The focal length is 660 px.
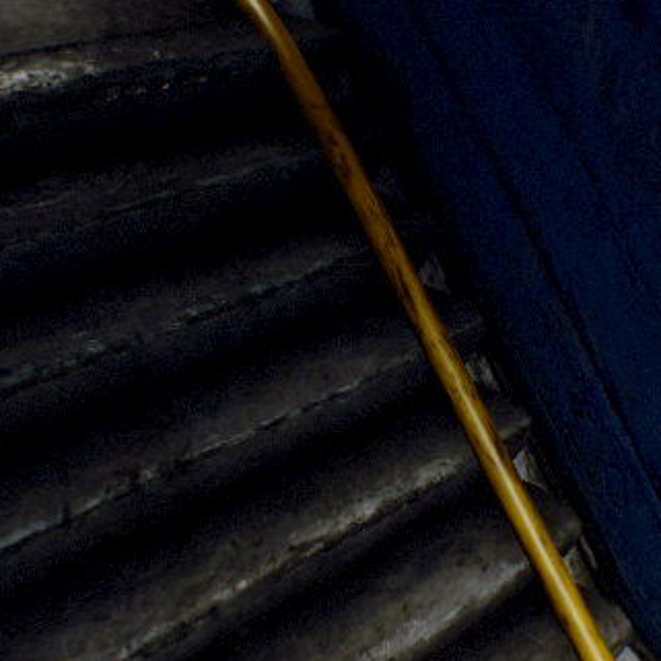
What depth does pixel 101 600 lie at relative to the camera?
1.49 meters

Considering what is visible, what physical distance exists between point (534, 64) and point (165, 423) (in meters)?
1.14

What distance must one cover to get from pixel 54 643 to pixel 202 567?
0.31m

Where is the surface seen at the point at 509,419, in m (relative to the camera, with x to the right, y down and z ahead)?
(0.50, 0.24, 1.80)

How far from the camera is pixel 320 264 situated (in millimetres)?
1739

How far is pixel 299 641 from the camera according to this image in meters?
1.58

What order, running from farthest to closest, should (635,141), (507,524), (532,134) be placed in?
(507,524) > (532,134) > (635,141)

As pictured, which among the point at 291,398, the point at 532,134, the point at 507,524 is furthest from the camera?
the point at 507,524

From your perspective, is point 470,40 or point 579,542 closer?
point 470,40

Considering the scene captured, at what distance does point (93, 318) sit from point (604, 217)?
116 cm

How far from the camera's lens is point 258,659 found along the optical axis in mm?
1561

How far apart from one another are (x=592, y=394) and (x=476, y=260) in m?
0.47

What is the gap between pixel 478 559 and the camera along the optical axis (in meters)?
1.70

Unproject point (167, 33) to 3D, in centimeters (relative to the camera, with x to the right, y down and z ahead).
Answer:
(-45, -85, 190)

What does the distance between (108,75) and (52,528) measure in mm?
1087

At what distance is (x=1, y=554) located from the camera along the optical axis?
1.42 m

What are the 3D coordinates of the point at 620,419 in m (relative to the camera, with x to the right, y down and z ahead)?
(0.68, 0.20, 1.48)

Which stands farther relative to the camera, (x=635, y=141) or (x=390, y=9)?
(x=390, y=9)

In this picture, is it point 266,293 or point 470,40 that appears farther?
point 266,293

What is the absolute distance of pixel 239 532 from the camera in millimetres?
1589

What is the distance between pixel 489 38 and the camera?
1.39m

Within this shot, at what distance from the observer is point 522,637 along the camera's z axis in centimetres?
173

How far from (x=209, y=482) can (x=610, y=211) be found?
1091mm
